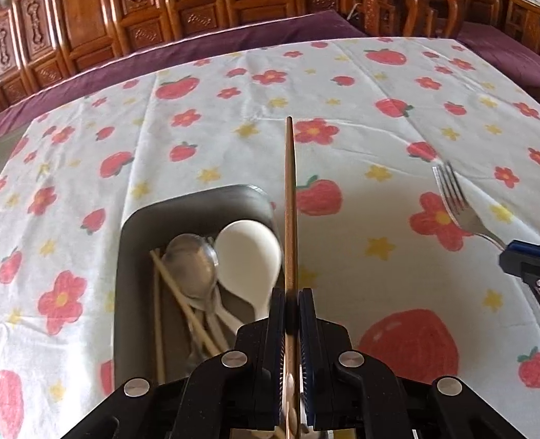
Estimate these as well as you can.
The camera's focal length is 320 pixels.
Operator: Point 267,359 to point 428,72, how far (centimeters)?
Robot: Approximately 56.4 centimeters.
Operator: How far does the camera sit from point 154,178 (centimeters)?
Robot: Approximately 35.3 centimeters.
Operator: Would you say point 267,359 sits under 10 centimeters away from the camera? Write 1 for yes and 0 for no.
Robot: 1
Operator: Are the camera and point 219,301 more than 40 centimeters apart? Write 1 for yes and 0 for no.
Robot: 0
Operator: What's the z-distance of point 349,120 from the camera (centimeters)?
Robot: Approximately 38.2 centimeters.
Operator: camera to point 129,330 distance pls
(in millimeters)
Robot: Approximately 201 millimeters.
